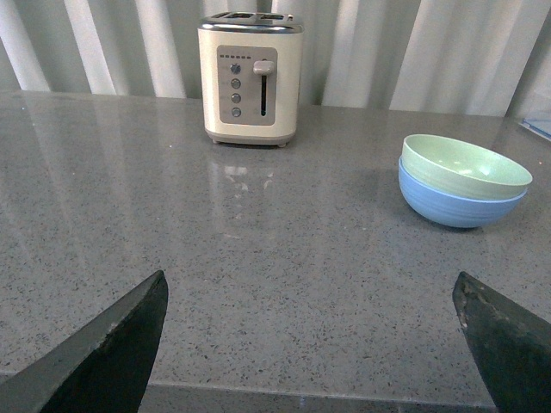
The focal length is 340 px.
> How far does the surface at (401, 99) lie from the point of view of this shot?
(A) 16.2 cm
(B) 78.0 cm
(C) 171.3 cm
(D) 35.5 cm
(B) 78.0 cm
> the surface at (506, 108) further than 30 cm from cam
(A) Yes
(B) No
(A) Yes
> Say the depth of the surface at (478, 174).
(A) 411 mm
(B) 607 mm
(A) 411 mm
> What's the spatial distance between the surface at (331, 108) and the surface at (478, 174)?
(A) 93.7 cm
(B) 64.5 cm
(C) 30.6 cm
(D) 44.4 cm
(D) 44.4 cm
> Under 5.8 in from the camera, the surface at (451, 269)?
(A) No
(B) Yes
(A) No
